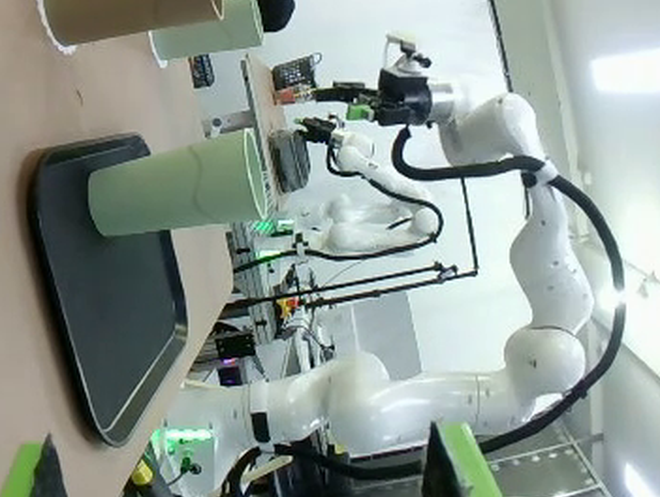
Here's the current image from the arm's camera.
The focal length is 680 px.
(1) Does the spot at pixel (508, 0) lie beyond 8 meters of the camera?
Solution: no
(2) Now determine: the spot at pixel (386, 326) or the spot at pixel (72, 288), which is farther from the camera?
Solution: the spot at pixel (386, 326)
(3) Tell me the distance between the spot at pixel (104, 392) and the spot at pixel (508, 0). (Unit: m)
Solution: 4.20 meters
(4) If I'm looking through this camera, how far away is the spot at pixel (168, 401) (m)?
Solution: 0.73 meters
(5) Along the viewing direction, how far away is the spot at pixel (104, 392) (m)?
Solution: 0.57 meters
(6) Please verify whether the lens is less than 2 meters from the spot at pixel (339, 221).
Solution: no
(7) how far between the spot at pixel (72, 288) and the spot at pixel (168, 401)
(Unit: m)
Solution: 0.24 meters
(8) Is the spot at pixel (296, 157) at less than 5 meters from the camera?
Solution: yes
